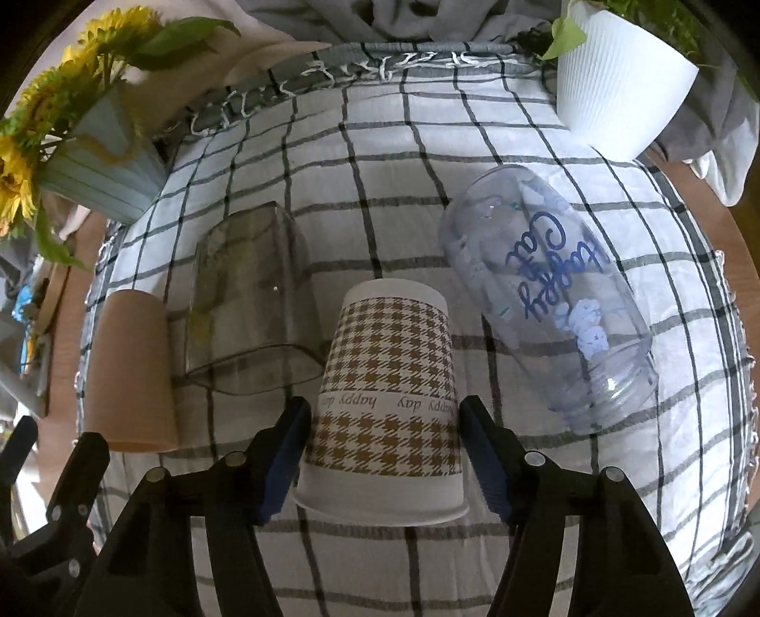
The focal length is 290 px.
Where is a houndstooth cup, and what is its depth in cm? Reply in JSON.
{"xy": [386, 380], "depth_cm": 9.8}
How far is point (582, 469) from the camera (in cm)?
12.3
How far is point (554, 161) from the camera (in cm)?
19.0
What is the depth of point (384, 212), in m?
0.19
